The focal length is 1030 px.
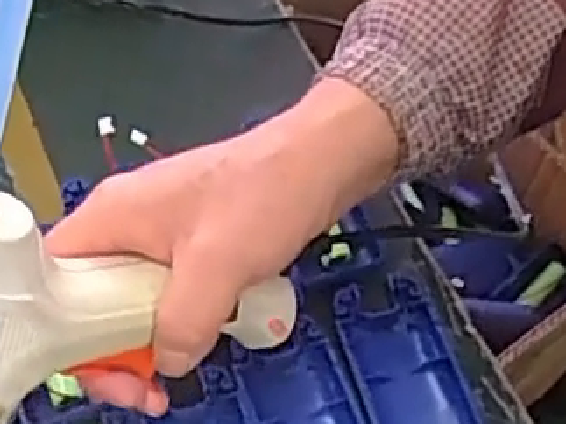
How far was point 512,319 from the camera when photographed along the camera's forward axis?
72.9 centimetres

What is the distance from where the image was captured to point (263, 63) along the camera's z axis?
1.886 ft

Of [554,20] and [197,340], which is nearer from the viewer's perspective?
[197,340]

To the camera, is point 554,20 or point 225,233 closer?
point 225,233

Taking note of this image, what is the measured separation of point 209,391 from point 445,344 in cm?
11.0

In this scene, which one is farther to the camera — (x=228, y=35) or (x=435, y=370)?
(x=228, y=35)

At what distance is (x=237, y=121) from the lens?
1.966ft

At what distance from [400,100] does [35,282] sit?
14.7cm

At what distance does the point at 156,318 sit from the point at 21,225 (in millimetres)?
59

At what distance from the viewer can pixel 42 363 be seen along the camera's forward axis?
35.0cm

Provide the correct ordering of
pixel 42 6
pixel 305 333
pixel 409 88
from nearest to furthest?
pixel 409 88 → pixel 305 333 → pixel 42 6

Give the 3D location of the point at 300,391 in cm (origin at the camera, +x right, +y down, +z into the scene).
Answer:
(0.8, 7.9, 45.2)

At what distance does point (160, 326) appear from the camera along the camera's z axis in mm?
353

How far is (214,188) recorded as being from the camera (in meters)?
0.350

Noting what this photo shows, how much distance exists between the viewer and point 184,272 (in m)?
0.345

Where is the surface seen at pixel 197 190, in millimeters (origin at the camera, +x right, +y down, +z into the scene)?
(-30, -8, 353)

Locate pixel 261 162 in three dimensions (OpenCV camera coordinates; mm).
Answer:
(-7, -17, 357)

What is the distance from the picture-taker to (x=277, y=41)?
565 mm

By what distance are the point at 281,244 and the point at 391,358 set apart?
136 mm

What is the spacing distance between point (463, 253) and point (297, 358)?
34.7 centimetres

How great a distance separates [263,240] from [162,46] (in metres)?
0.246

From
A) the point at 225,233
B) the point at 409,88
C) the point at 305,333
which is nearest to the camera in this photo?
the point at 225,233

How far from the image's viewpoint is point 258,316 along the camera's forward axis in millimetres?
382
